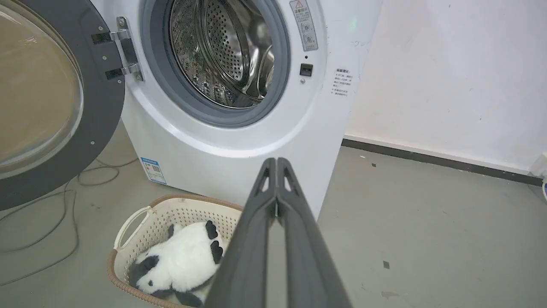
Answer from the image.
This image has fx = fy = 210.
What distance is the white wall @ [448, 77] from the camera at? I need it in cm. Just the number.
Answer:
72.9
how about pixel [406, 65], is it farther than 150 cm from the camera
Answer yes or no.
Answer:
No
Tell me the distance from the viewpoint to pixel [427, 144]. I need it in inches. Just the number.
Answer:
35.1
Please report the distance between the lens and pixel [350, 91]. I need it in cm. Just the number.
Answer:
37.4
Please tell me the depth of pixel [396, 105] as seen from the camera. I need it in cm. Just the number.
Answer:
83.4
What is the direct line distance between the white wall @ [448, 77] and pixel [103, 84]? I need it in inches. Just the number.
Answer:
41.3
